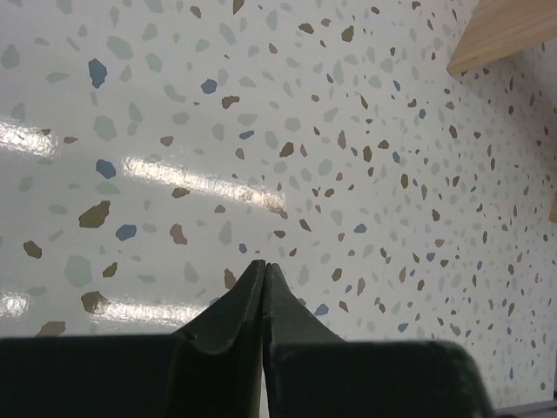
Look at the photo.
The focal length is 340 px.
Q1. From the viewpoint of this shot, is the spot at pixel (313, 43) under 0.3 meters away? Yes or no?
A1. No.

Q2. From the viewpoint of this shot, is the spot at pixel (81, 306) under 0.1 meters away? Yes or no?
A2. No.

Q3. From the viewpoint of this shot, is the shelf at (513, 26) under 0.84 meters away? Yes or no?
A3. Yes.

